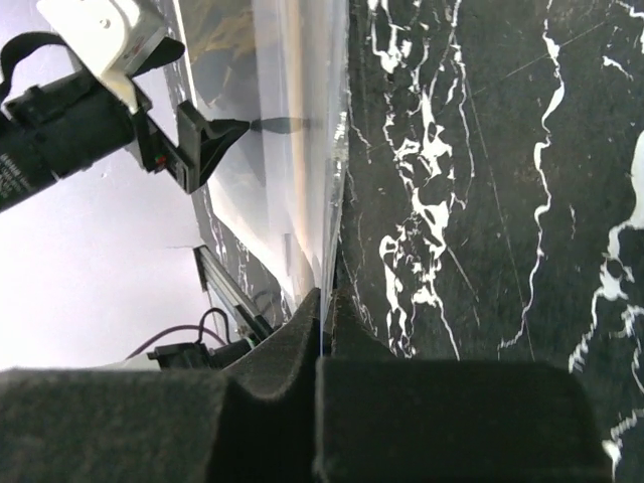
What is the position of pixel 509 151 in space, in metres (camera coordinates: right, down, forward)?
(0.074, -0.036, 0.169)

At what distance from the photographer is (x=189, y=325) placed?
2.937ft

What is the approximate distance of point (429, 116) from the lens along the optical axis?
8.02 inches

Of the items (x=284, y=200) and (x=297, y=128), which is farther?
(x=284, y=200)

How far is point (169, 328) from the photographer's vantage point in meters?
0.891

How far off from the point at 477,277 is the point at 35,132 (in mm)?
288

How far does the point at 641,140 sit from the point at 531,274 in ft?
0.220

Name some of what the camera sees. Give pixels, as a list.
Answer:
- clear pane (320, 151)

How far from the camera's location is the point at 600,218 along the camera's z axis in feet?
0.470

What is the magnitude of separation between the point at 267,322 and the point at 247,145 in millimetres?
238

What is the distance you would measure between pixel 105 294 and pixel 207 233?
0.239 metres

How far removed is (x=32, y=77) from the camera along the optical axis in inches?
25.58

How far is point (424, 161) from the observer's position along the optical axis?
215 mm

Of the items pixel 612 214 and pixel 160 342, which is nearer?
pixel 612 214

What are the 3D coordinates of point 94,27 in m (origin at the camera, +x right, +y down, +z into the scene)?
(-0.124, -0.116, 0.245)

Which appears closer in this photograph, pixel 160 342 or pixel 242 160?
pixel 242 160

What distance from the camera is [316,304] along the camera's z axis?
123 mm

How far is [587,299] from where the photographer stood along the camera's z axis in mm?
155
